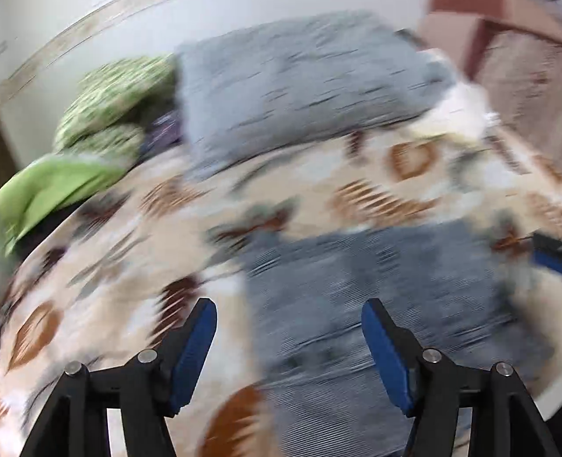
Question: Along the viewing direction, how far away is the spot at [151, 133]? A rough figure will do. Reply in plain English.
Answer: The camera is 0.65 meters from the spot at [151, 133].

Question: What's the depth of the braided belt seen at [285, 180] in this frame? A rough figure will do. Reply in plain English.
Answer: The camera can't see the braided belt from here.

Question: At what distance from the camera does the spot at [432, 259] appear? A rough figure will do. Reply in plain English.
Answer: Depth: 0.23 meters.

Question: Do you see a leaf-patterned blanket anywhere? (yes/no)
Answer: Yes

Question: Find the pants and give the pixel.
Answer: [332, 297]

